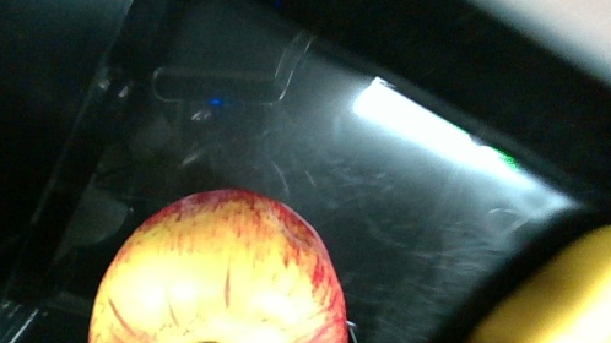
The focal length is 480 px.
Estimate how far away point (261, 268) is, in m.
0.110
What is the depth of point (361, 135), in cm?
20.2
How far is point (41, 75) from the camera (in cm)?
15.4
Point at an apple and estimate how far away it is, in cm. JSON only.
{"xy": [219, 332], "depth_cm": 10.9}
